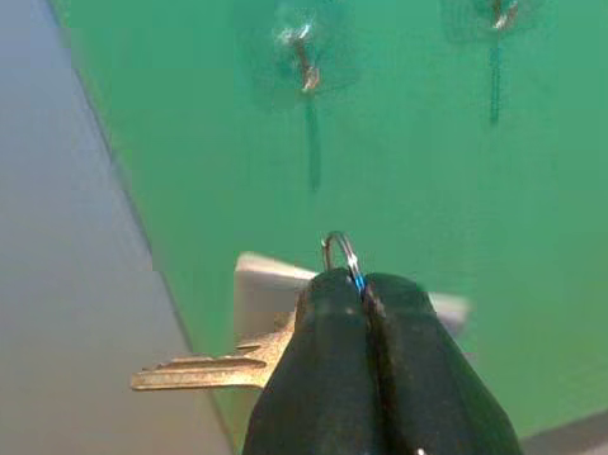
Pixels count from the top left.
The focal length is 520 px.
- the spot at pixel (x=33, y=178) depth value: 26 cm
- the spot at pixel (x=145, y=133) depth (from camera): 25 cm
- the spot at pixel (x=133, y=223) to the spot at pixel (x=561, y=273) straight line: 26 cm
